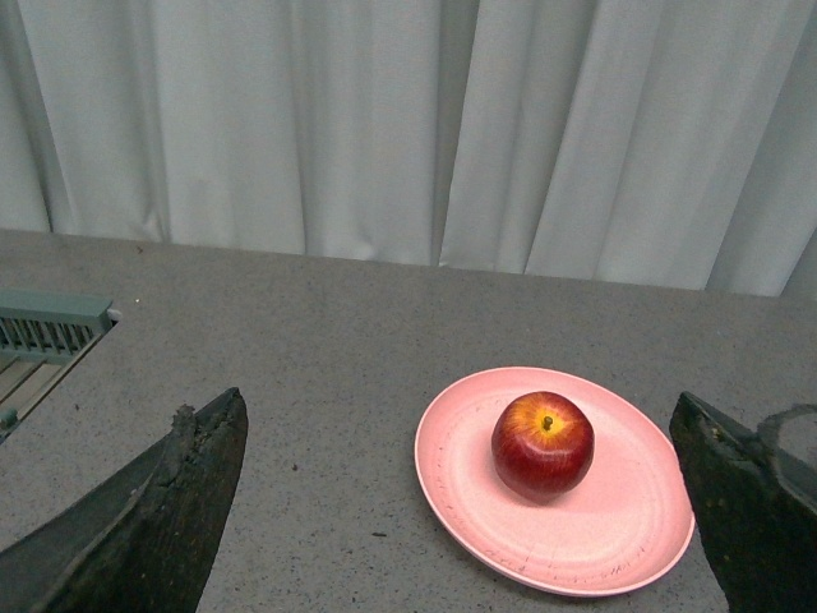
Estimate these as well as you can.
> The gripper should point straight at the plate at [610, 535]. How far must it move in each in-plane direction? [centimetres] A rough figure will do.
Roughly 15cm right and 28cm down.
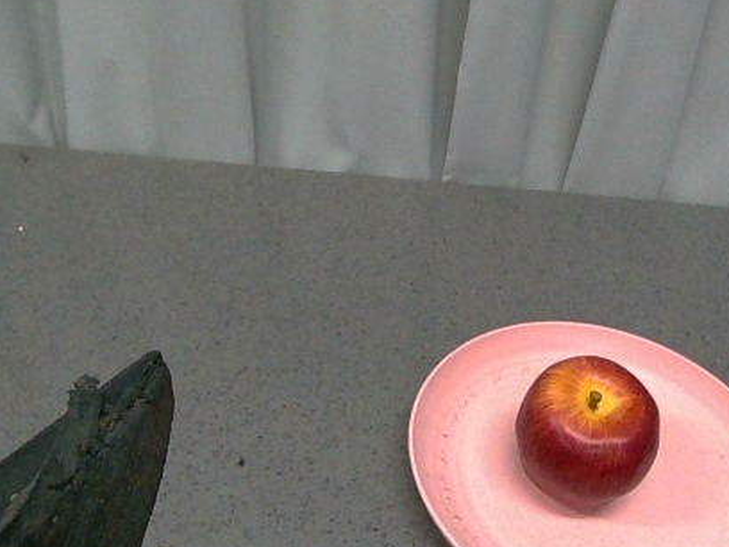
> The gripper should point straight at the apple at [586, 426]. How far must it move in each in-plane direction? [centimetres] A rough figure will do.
Roughly 9cm right and 20cm down.
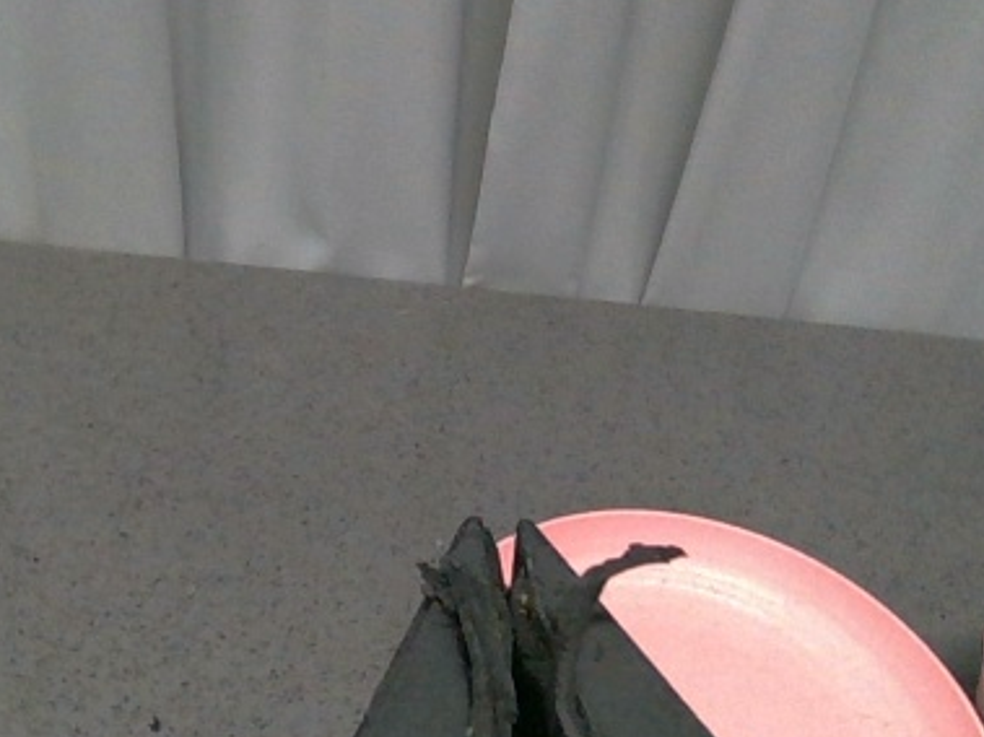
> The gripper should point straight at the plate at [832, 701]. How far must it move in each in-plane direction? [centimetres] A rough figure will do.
Roughly 18cm right and 27cm down.
